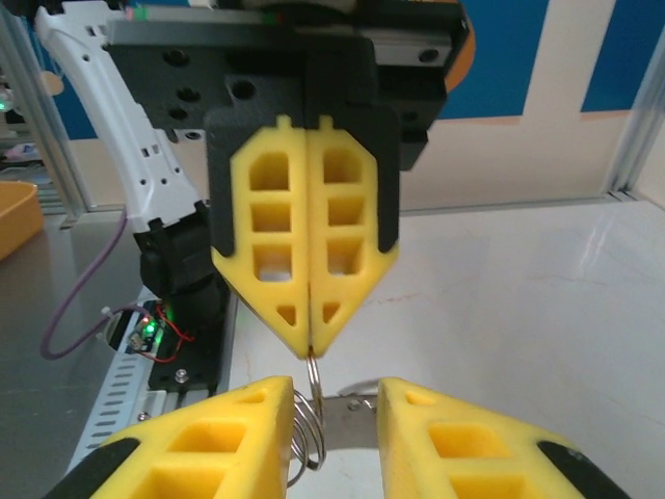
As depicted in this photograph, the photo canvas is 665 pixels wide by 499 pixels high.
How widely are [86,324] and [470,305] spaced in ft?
1.54

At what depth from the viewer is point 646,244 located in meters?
0.61

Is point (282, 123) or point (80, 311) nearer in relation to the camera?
point (282, 123)

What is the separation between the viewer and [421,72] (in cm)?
13.3

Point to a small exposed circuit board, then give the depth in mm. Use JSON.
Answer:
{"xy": [145, 333], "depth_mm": 452}

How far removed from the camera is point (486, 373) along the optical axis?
16.65 inches

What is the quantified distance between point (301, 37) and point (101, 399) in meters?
0.42

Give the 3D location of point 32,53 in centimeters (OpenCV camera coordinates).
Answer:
(-42.6, -28.0, 57.9)

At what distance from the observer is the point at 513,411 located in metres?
0.39

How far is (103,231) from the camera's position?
0.66 metres

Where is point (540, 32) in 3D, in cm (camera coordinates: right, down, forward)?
(33.4, -34.3, 64.1)

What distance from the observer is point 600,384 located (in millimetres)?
410

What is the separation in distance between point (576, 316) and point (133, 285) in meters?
0.57

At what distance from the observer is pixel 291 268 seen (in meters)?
0.12

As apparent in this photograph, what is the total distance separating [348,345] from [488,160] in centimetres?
49.5

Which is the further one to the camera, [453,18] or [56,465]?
[56,465]

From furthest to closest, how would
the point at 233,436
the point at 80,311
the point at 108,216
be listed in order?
the point at 108,216
the point at 80,311
the point at 233,436

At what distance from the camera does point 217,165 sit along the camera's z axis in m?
0.10
